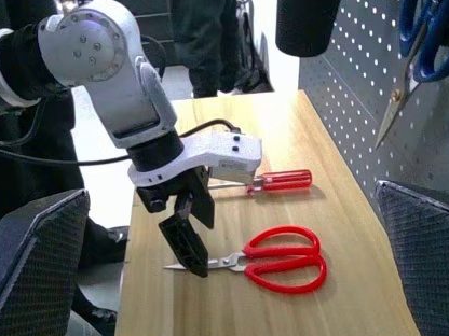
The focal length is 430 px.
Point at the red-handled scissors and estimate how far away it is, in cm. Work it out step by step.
Pixel: (302, 257)
Edge pixels: (231, 254), (325, 263)
Span in pixels = √((325 − 231)² + (263 − 254)²) = 94 px
Actual span ≈ 9.7 cm
Distance = focal length × actual span / span in pixels = 430 × 9.7 / 94 = 44.4 cm
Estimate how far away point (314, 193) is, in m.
0.52
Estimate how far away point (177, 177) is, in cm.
39.0
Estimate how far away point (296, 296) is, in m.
0.41
